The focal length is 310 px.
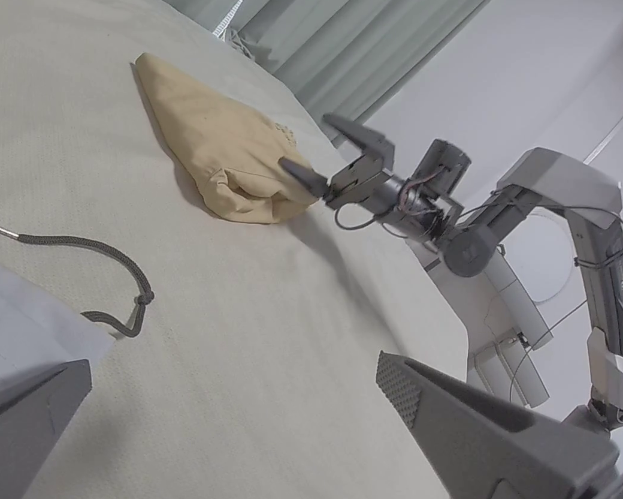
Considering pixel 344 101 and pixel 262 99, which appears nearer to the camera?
pixel 262 99

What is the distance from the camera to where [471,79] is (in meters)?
1.992

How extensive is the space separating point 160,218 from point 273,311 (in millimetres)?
127

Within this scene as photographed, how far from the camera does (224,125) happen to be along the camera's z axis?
0.325 meters

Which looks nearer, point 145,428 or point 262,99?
point 145,428

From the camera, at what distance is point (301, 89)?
1680 millimetres

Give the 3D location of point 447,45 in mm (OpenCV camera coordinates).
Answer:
(1058, -1395, 1934)

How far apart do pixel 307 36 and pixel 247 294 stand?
1.534 m

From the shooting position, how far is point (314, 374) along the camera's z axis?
27.1 centimetres

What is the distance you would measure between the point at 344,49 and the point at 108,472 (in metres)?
1.917

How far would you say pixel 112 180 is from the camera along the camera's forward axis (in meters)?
0.195

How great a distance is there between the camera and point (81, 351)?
0.296 ft

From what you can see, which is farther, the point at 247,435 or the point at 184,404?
the point at 247,435

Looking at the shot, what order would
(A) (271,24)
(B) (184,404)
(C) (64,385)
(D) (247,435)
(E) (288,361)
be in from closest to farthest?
(C) (64,385), (B) (184,404), (D) (247,435), (E) (288,361), (A) (271,24)

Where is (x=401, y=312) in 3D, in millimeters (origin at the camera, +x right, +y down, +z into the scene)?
(165, 114, 579)

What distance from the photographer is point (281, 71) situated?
58.86 inches

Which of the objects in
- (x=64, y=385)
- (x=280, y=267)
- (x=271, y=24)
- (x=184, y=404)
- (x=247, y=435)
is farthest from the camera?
(x=271, y=24)

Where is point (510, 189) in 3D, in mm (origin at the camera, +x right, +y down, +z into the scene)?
(247, -65, 361)

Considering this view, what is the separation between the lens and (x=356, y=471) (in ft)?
0.780

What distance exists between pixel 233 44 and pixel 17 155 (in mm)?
1328

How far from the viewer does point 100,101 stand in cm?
22.6

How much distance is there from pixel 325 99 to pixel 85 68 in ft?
5.763

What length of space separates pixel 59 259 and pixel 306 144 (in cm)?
78.7
